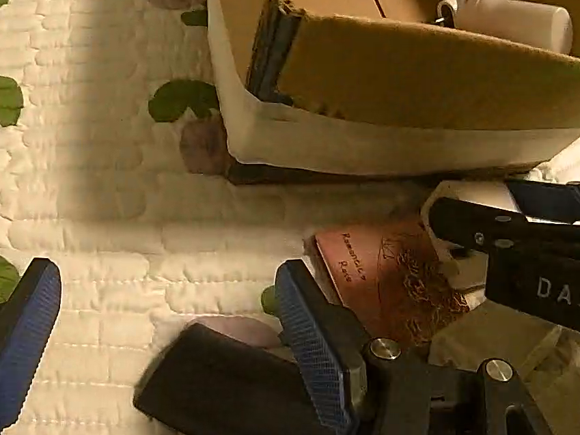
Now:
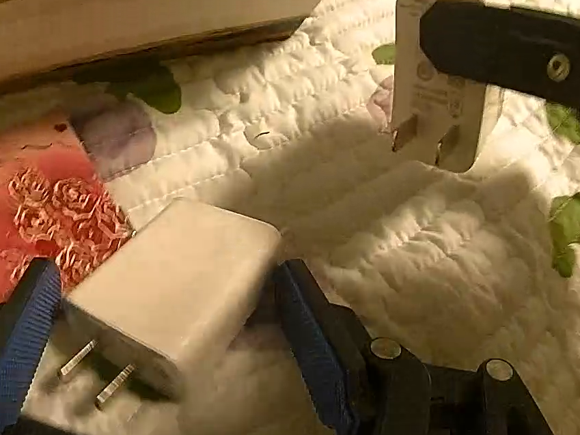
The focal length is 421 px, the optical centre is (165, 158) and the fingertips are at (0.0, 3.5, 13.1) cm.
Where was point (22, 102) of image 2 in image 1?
[377, 192]
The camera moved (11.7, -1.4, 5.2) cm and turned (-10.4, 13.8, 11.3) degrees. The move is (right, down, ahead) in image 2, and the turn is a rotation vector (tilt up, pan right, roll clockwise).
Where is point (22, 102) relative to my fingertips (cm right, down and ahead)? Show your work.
Match in image 1: (377, 192)
Lens distortion: too large to triangulate
Depth by eye: about 15.7 cm
Right of the camera: about -5.6 cm
Down from the camera: about -2.2 cm
Offset = (right, down, depth) - fingertips = (-5.6, -2.2, 15.7) - (0.0, 3.5, 13.1) = (-5.6, -5.7, 2.6) cm
Between the fingers? no
